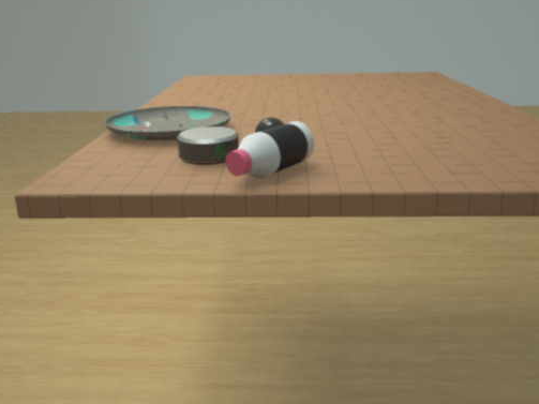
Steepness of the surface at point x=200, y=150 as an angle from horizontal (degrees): 90 degrees
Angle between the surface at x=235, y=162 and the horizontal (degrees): 90 degrees
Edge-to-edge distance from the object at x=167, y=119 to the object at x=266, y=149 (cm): 15.6 cm
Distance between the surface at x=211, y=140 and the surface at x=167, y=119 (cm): 29.7 cm
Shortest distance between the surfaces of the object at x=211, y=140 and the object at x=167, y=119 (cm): 4.3 cm
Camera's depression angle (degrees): 21 degrees
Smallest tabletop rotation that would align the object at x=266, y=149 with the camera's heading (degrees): 39 degrees
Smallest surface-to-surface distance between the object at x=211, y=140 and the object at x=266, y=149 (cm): 4.4 cm
